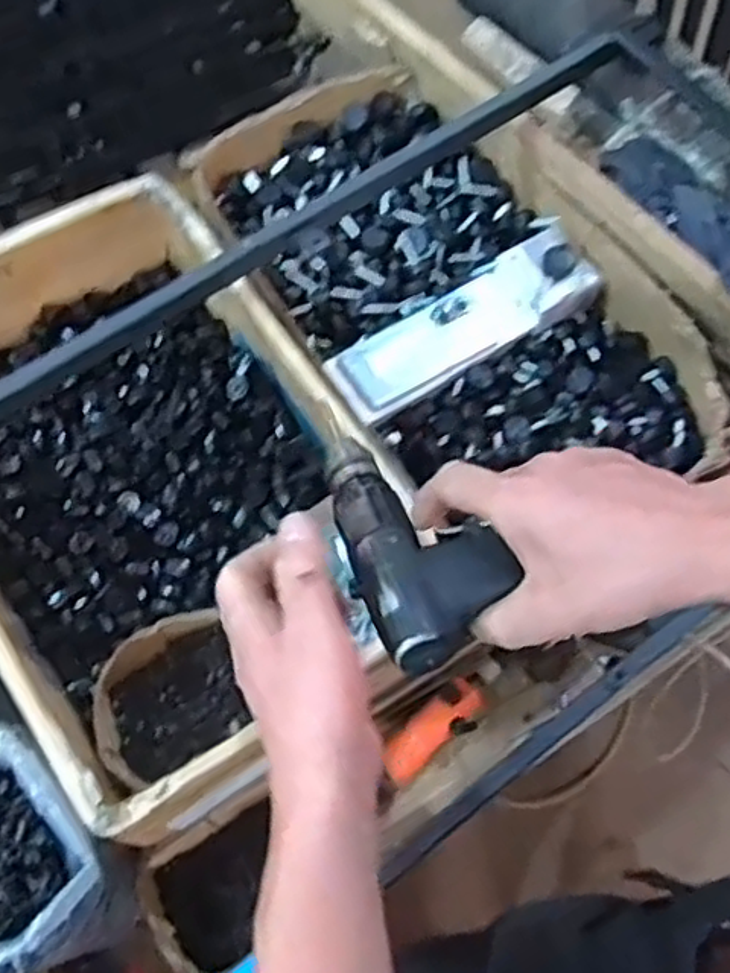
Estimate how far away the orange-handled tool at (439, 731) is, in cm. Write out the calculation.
Opposite edges: (386, 772), (480, 689)
Real span across the view ~ 12.0 cm
Span in the image = sqrt((480 - 386)**2 + (772 - 689)**2) = 125 px
Focal length ~ 900 px
Depth = focal length * real span / span in the image = 900 * 12.0 / 125 = 86.4 cm
